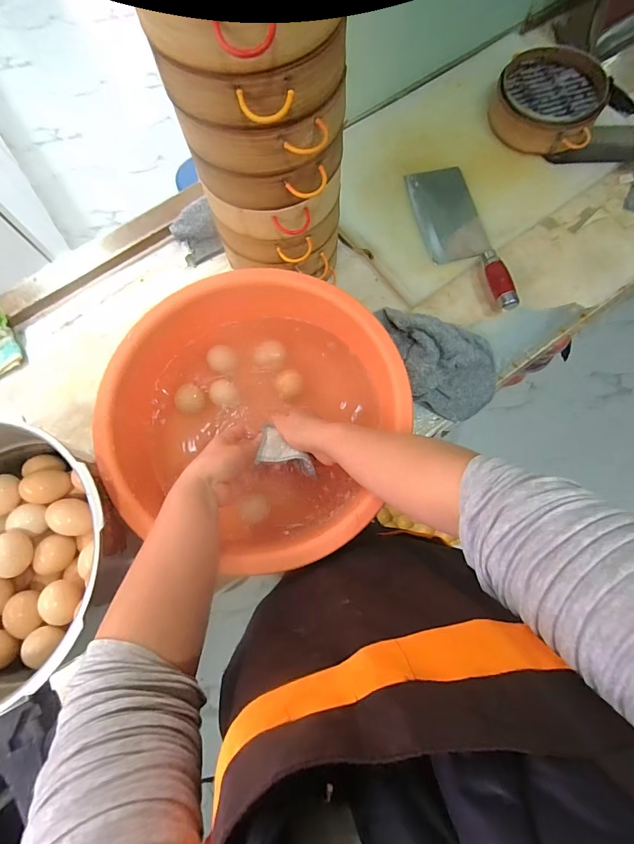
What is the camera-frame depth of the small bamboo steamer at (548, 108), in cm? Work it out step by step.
Edge pixels: (489, 101), (608, 101)
True size across the line of sight ≈ 20.3 cm
Apparent size = 608 - 489 = 119 px
Focal length ≈ 390 px
Distance from the camera = focal length * true size / apparent size = 390 * 20.3 / 119 = 66.5 cm
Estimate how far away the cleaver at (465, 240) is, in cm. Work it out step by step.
Edge pixels: (434, 170), (501, 309)
True size across the line of sight ≈ 25.6 cm
Apparent size = sqrt((501 - 434)^2 + (309 - 170)^2) = 154 px
Distance from the camera = focal length * true size / apparent size = 390 * 25.6 / 154 = 64.8 cm
